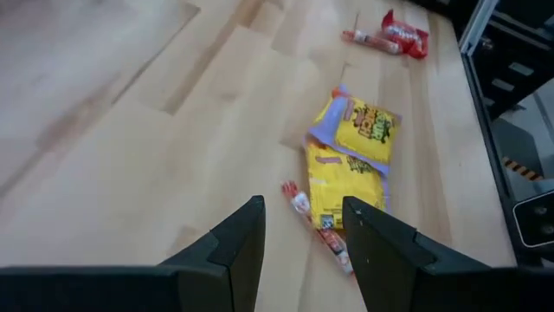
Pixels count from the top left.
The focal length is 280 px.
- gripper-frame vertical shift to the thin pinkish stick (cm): 5.9 down
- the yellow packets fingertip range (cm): 13.2
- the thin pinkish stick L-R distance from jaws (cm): 1.6 to the right
